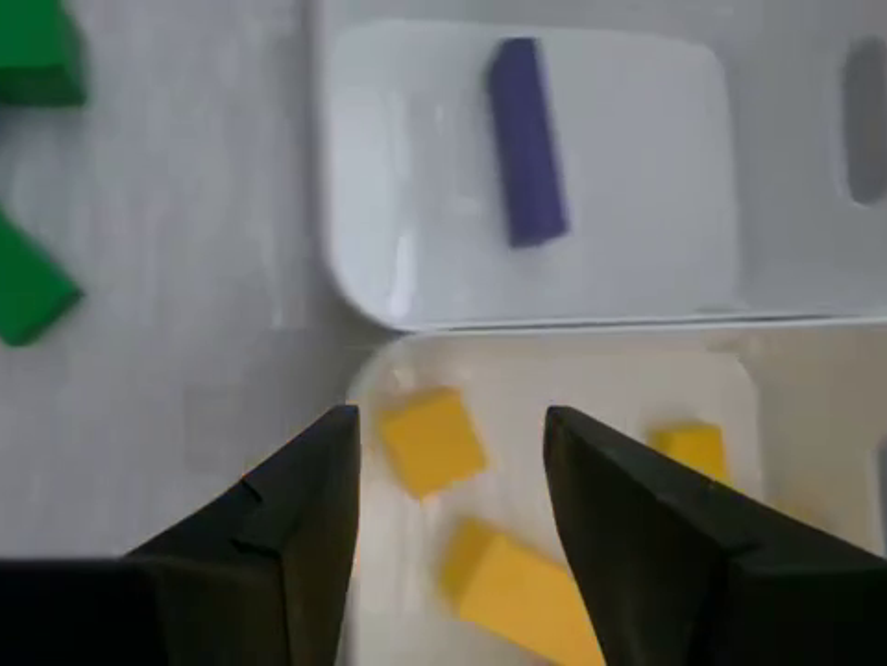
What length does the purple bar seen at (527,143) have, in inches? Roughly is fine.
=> Roughly 3 inches
